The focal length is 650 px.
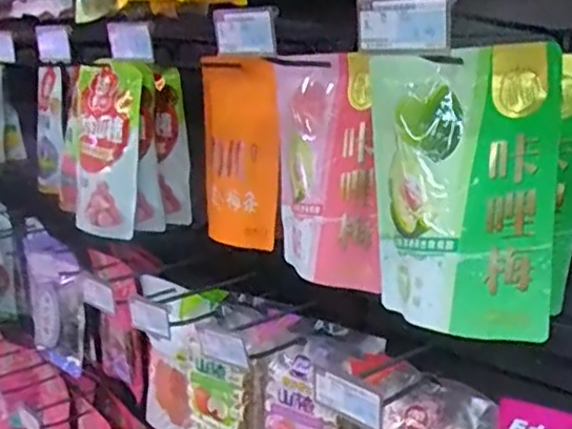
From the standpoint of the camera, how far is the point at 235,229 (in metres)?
0.864

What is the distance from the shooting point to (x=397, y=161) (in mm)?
611

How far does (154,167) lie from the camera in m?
0.959

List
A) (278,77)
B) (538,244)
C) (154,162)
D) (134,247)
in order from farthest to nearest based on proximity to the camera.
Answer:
1. (134,247)
2. (154,162)
3. (278,77)
4. (538,244)

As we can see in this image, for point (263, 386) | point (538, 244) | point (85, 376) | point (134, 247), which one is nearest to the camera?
point (538, 244)

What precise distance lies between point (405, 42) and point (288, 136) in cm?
28.3

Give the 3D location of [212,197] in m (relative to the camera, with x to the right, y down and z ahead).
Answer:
(-0.102, -0.024, 0.915)

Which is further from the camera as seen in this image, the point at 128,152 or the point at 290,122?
the point at 128,152

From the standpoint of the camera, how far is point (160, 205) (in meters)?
0.947

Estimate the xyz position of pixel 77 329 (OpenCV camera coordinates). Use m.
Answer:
(-0.371, 0.205, 1.158)

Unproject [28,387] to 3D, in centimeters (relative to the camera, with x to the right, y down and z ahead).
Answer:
(-52.0, 35.0, 131.6)

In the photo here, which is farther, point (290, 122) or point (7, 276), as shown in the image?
point (7, 276)

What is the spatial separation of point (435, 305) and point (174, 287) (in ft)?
1.588

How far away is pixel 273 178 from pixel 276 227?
6.3cm

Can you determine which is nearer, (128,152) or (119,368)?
(128,152)

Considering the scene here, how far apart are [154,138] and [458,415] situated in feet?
1.800

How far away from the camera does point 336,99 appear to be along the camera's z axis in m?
0.684

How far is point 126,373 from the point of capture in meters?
1.100

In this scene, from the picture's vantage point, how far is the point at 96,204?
89.4cm

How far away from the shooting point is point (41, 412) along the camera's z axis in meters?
1.211

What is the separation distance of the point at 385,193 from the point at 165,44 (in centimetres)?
41.6

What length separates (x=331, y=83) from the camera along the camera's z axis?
2.256 ft

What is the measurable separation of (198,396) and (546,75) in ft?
2.072
